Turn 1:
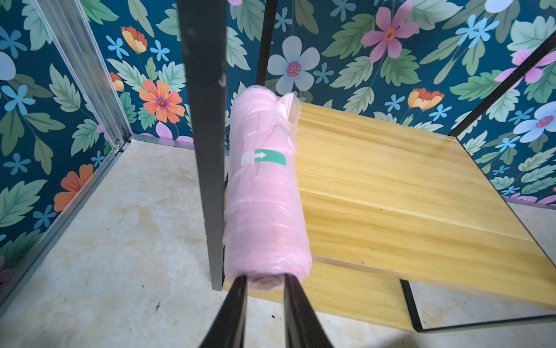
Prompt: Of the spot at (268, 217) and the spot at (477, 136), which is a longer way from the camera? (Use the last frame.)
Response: spot at (477, 136)

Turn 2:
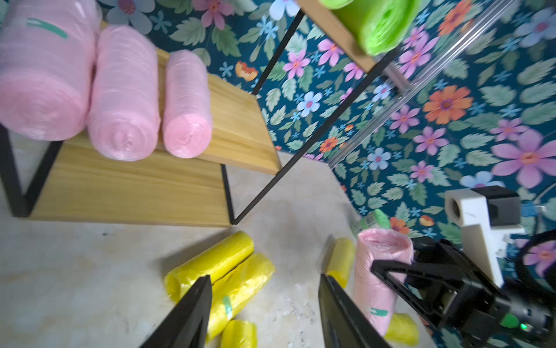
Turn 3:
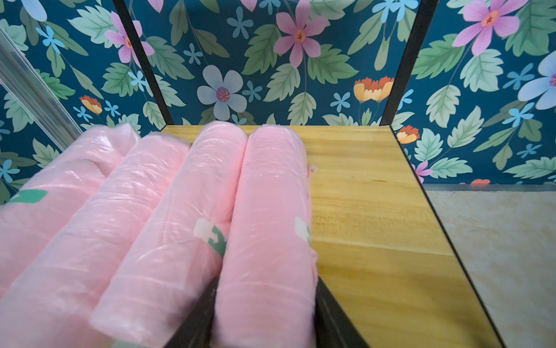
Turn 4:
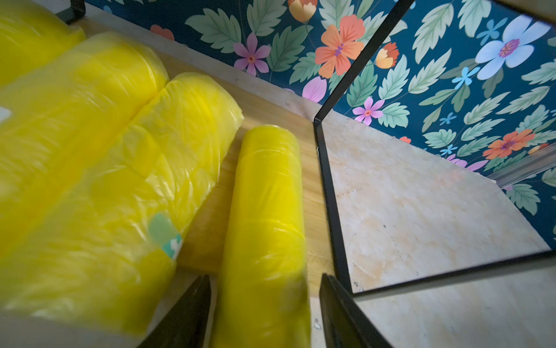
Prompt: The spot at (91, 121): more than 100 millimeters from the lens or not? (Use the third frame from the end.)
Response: Yep.

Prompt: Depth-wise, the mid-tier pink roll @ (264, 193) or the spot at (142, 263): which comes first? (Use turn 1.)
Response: mid-tier pink roll @ (264, 193)

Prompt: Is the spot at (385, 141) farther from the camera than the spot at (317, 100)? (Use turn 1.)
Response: Nope.

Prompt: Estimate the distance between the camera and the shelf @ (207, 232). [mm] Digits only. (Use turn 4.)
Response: 131

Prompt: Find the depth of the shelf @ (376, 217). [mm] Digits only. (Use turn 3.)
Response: 146

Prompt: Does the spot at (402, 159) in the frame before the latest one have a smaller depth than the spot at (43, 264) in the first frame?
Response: Yep.

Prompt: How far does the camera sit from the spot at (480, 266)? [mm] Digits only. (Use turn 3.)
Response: 282

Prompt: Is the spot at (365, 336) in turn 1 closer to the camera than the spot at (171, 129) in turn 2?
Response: Nope.

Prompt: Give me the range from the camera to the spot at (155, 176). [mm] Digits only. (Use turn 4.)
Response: 84

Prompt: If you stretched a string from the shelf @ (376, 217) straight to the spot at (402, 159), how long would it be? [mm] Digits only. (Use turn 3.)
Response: 74

